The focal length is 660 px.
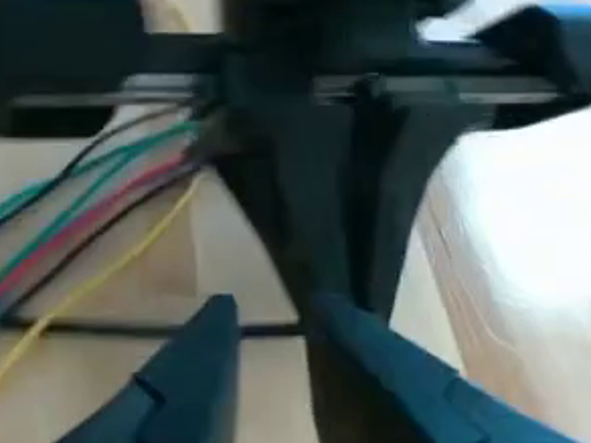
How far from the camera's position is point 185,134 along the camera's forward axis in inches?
9.61

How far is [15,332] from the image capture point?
0.588 feet

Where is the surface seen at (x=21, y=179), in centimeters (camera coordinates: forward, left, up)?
(20.9, 9.1, 1.4)

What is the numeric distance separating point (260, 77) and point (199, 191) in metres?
0.087

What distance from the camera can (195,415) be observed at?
6.5 centimetres

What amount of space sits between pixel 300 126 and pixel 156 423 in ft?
0.338

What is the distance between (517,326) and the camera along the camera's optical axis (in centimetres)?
24.7

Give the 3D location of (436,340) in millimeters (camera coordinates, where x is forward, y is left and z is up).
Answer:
(230, -47, -41)

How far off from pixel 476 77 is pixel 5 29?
0.120m

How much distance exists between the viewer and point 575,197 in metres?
0.304

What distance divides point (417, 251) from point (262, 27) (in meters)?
0.123

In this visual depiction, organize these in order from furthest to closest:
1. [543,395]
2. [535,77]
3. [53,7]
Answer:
[543,395]
[535,77]
[53,7]

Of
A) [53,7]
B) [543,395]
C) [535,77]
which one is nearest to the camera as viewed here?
[53,7]

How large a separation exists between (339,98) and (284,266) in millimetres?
46

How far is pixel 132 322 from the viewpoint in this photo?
0.636 ft

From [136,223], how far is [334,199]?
8.1 centimetres

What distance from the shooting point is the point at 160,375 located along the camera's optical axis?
2.89 inches

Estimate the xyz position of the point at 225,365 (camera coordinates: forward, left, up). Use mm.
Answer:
(78, 9, -17)

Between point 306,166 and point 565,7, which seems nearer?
point 306,166

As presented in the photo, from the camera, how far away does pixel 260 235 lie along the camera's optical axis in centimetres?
18.2

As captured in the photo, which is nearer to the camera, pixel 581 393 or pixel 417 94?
pixel 417 94

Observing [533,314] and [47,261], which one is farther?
[533,314]

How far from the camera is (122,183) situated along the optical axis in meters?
0.222
